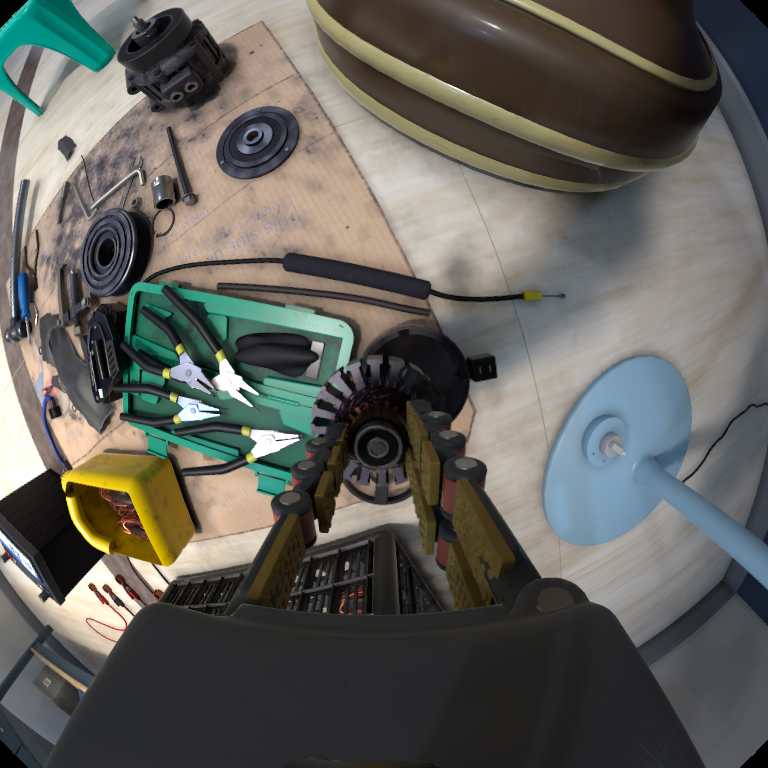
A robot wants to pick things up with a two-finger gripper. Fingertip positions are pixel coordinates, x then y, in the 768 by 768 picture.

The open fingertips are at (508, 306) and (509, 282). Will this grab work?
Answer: No

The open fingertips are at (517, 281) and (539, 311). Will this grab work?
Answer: No

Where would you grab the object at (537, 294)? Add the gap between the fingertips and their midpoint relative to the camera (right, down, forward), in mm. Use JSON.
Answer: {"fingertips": [[524, 281], [524, 310]], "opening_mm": 33, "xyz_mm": [159, -100, 324]}

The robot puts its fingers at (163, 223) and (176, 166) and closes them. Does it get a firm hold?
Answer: Yes

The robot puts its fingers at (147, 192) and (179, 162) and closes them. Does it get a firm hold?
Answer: No

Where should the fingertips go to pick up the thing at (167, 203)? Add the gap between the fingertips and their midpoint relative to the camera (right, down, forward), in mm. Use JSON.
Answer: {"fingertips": [[148, 202], [191, 184]], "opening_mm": 72, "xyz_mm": [-272, -240, 282]}

